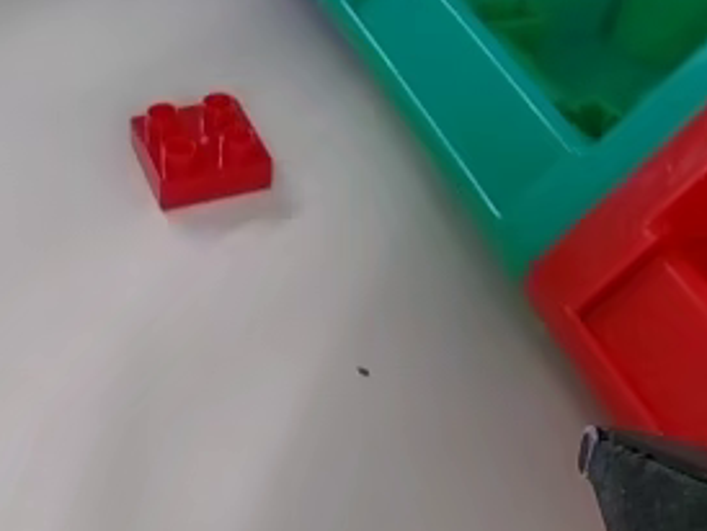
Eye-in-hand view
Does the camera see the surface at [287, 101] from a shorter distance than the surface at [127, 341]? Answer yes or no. No.
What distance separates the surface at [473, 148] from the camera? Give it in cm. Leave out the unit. 25.0
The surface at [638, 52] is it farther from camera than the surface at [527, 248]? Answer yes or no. Yes.
